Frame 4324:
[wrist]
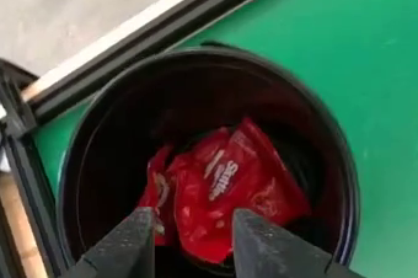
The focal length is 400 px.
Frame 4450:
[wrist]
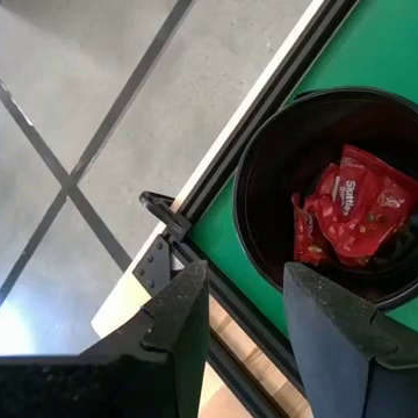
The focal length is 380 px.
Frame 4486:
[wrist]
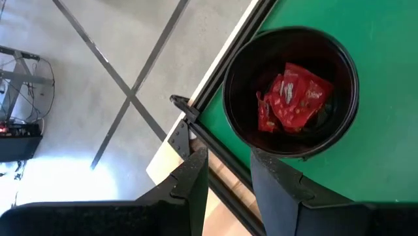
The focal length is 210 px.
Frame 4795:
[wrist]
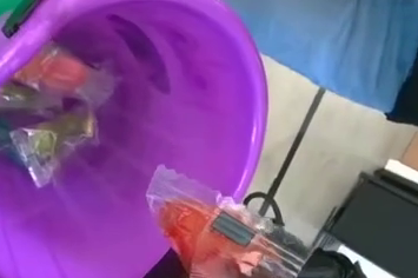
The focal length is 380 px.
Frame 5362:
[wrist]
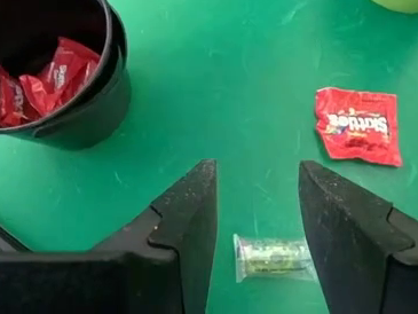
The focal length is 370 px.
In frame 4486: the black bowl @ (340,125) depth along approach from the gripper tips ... 102 millimetres
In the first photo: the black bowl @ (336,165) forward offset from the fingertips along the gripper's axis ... 71 millimetres
